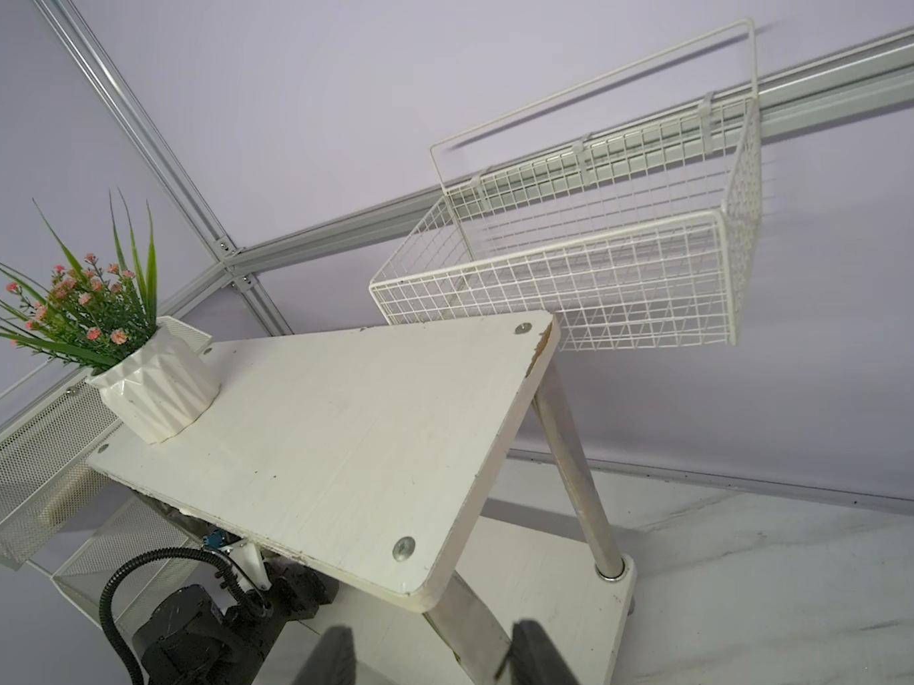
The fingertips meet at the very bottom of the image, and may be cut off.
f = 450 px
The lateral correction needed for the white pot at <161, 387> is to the left.
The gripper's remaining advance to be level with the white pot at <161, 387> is 12.4 inches.
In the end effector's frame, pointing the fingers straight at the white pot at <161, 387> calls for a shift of 10.0 inches to the left and 3.9 inches down.
